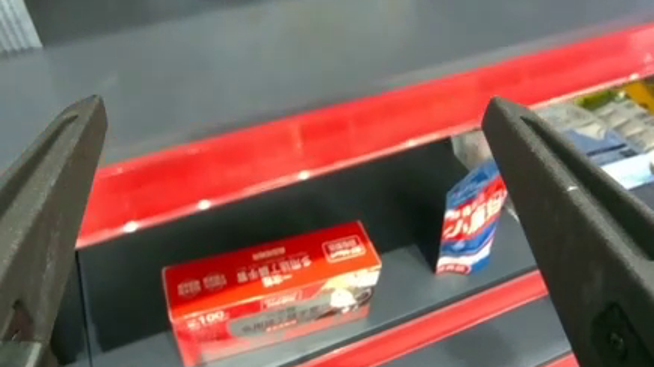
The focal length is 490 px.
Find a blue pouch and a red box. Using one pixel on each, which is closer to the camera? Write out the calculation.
Blue pouch: at (472, 223), depth ≈ 61.9 cm
Red box: at (269, 288), depth ≈ 52.9 cm
Compare the depths: 52.9 < 61.9
Answer: red box
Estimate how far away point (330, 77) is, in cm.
31.3
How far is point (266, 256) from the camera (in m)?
0.557
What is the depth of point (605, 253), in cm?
8.3
